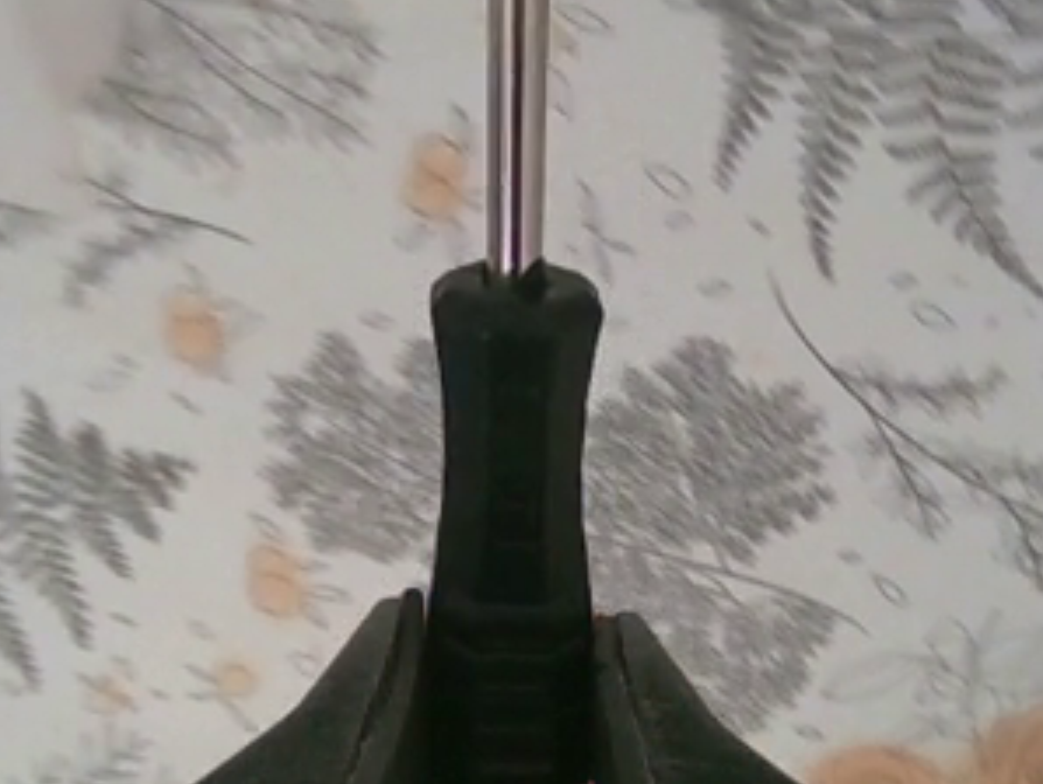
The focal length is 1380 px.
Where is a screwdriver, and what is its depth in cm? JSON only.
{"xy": [512, 316], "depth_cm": 12.6}
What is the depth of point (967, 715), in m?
0.30
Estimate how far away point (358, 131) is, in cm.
28.1
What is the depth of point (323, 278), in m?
0.29
